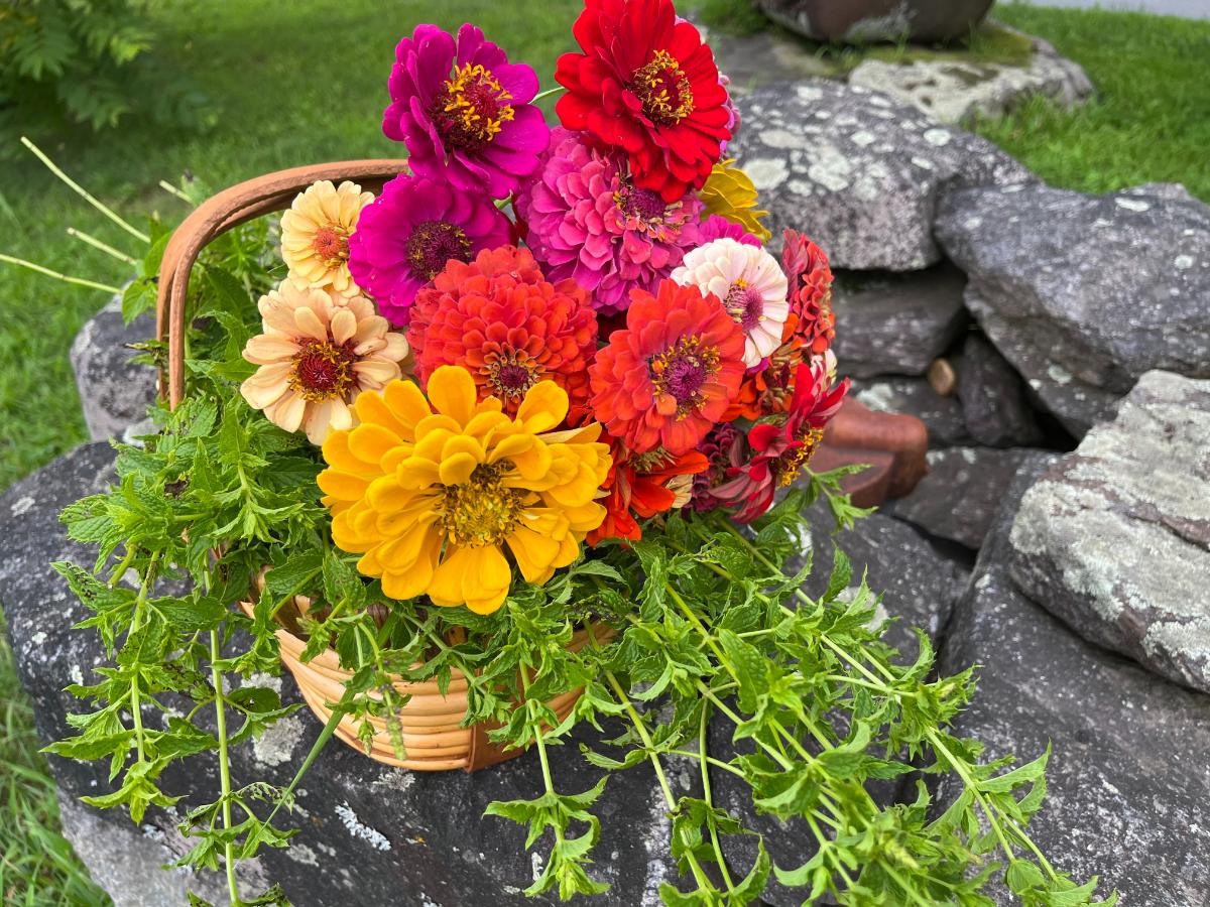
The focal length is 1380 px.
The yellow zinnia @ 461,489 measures 10.0 cm across.
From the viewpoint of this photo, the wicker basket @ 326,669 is 58.0 cm away.
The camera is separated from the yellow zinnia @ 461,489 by 50.8 cm.
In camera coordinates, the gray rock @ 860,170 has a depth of 115.1 cm.
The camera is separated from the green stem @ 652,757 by 52.1 cm.
